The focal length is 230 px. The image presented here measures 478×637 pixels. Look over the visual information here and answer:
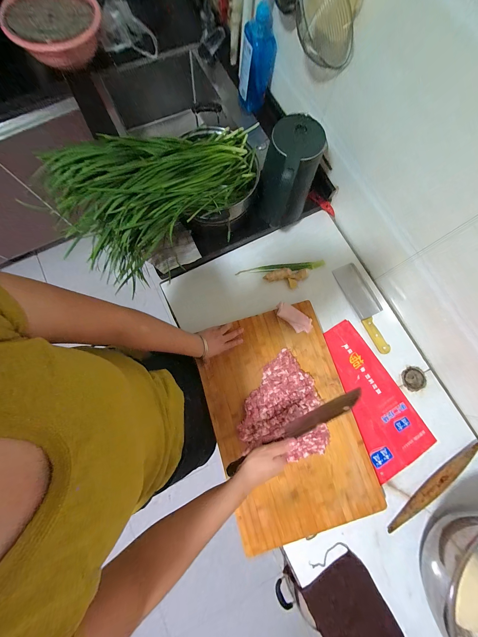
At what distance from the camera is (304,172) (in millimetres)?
540

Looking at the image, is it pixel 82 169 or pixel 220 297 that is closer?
pixel 82 169

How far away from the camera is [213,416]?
641 millimetres

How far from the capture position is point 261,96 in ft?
2.668

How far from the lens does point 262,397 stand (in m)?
0.623

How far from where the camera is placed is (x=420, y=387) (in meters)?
0.677

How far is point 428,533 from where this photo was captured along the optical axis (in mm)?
582

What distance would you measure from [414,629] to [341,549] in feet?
0.731

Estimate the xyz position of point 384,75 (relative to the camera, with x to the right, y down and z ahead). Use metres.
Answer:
(0.311, -0.521, 0.498)

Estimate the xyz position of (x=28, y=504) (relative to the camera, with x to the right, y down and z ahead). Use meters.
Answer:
(-0.168, 0.149, 0.186)

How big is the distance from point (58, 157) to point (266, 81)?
2.339ft

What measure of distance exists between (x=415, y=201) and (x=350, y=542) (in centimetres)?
90.2

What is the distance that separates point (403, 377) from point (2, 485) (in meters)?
0.830

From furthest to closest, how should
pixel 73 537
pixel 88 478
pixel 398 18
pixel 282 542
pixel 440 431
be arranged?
pixel 440 431 > pixel 282 542 > pixel 398 18 > pixel 88 478 > pixel 73 537

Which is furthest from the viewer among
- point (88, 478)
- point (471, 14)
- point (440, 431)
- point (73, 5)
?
point (73, 5)

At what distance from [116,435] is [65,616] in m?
0.131

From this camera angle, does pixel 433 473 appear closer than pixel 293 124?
No

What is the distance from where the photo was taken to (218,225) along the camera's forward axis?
60.2 centimetres

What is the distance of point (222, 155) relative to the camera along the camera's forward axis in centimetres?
57.0

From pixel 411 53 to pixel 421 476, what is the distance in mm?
964

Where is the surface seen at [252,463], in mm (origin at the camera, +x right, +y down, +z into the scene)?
(23, 253, 405)

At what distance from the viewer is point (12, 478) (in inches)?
7.20

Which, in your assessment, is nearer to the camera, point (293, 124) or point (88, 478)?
point (88, 478)
